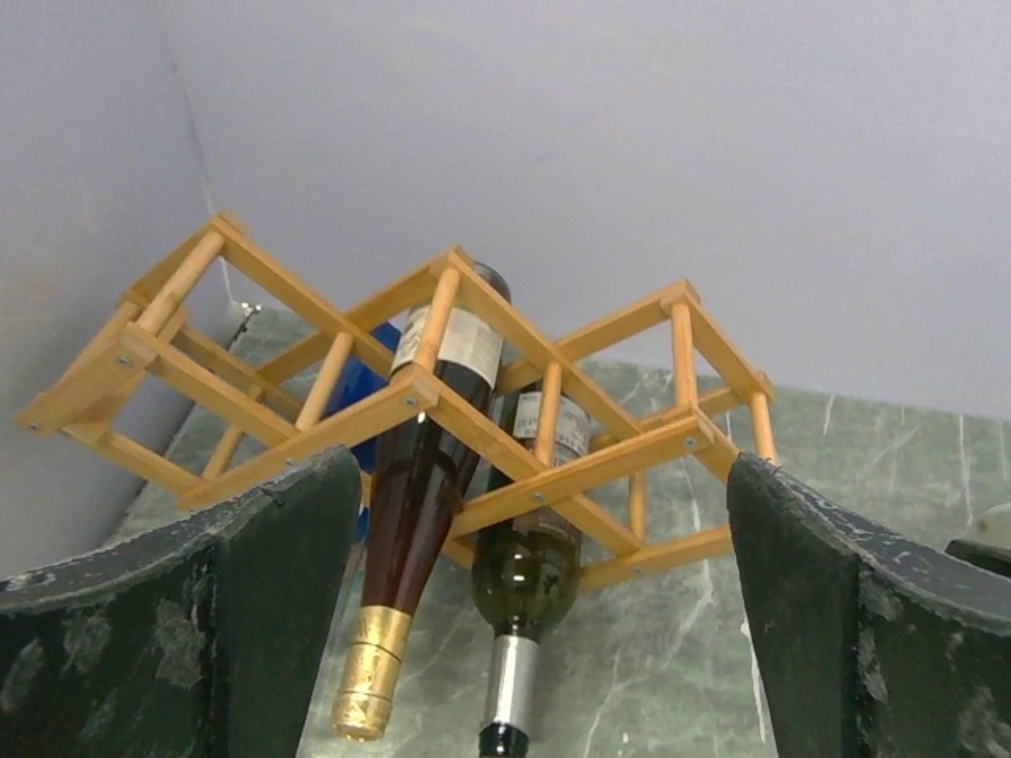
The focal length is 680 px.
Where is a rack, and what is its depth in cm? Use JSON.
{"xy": [146, 343], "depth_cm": 36.1}
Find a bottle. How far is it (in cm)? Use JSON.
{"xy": [425, 458], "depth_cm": 42.2}
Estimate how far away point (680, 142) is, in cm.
57.4
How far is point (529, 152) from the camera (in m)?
0.59
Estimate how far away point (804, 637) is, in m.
0.10
